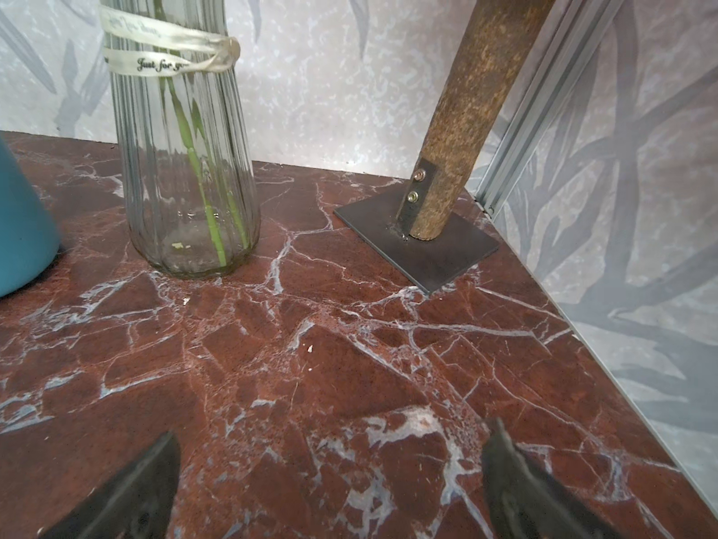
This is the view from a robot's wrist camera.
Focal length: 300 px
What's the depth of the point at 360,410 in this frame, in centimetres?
I'd estimate 20.0 centimetres.
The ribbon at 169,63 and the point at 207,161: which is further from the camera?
Farther: the point at 207,161
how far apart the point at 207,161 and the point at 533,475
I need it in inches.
Just about 8.4 inches.
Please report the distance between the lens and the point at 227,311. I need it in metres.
The camera is 0.227 metres from the point at 227,311.
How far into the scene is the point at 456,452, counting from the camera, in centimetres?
About 19.8 centimetres from the camera.
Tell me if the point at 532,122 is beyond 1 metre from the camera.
no
